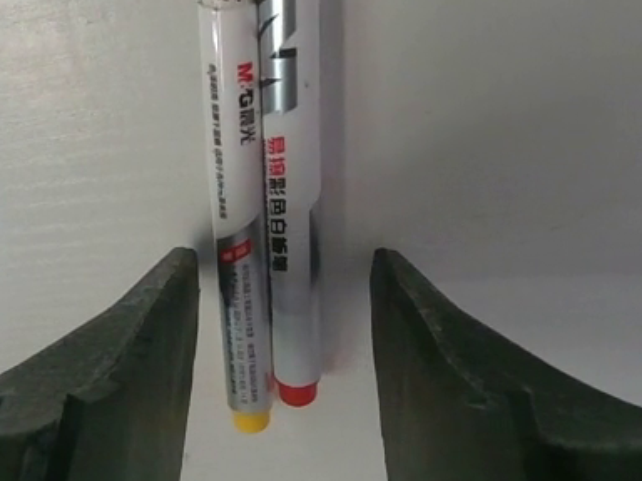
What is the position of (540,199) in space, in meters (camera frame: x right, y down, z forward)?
(0.042, -0.008, 0.141)

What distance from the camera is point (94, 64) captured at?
0.418 feet

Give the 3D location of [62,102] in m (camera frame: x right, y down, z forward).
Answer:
(-0.049, -0.026, 0.132)

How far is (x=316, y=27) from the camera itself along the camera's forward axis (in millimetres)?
114

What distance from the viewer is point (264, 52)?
0.116 meters

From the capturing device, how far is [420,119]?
0.132 meters

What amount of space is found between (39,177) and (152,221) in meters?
0.024

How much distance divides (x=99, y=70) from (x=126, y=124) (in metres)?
0.011

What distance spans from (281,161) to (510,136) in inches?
1.70

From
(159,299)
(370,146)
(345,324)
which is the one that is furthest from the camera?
(345,324)

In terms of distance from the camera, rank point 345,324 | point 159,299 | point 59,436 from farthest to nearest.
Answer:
1. point 345,324
2. point 159,299
3. point 59,436

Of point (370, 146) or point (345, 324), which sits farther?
point (345, 324)

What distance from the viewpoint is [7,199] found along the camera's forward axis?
14.5cm

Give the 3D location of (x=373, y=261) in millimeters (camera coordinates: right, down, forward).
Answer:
(11, 4, 151)

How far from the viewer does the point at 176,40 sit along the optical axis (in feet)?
0.409

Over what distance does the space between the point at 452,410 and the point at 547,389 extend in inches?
0.48

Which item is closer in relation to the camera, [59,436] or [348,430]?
[59,436]

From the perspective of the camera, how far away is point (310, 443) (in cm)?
18.5

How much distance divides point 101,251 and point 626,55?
109 mm

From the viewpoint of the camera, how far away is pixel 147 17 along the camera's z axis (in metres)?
0.122

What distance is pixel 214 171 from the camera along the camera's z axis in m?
0.128

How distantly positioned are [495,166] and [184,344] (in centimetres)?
6.6

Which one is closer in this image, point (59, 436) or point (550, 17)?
point (59, 436)
